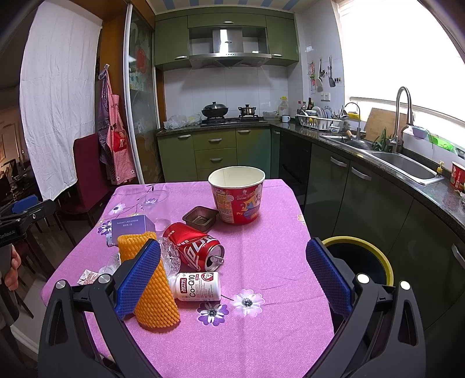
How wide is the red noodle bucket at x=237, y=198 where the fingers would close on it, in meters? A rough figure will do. ~0.11 meters
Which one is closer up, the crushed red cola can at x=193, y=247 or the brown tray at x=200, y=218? The crushed red cola can
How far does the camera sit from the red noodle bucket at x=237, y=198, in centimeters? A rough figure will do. ~38 centimeters
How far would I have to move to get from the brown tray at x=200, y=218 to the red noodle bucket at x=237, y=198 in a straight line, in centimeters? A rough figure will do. ~11 centimeters
